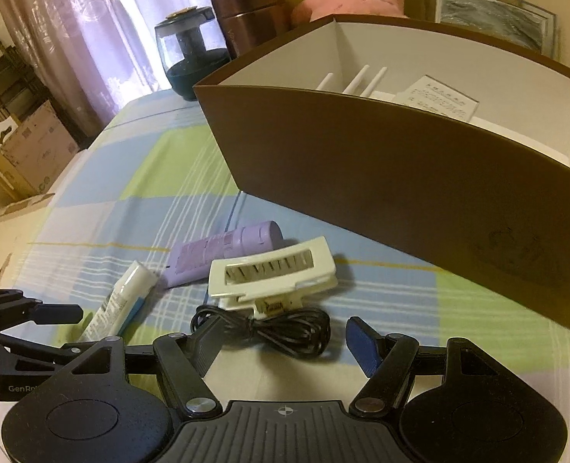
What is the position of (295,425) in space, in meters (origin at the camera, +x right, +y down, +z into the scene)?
(0.002, 0.039, 0.049)

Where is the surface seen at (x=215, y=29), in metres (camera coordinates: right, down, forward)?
(-0.114, -0.341, 0.386)

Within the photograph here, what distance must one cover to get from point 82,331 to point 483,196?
33.1 centimetres

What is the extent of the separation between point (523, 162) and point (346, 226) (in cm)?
14.6

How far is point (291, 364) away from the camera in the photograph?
0.560 feet

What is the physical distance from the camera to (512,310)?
153 mm

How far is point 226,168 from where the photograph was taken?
0.31 meters

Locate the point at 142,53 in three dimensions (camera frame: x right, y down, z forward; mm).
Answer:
(-746, -965, 1182)

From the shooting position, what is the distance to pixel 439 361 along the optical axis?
7.8 centimetres

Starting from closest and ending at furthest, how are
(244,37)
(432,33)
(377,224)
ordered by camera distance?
1. (377,224)
2. (432,33)
3. (244,37)

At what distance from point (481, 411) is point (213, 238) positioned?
208 mm

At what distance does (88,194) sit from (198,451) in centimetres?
43.5

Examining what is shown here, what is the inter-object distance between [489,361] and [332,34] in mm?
380

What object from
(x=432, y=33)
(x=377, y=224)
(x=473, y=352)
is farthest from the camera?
(x=432, y=33)

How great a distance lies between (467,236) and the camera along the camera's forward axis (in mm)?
149

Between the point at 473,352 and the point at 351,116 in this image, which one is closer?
the point at 473,352

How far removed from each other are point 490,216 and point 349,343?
0.332ft

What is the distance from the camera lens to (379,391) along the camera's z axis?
0.196ft

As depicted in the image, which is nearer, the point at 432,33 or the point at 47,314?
the point at 47,314

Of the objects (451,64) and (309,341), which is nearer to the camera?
(309,341)

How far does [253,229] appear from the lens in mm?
207

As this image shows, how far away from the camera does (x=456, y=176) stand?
125 millimetres

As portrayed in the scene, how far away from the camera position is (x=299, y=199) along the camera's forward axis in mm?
232
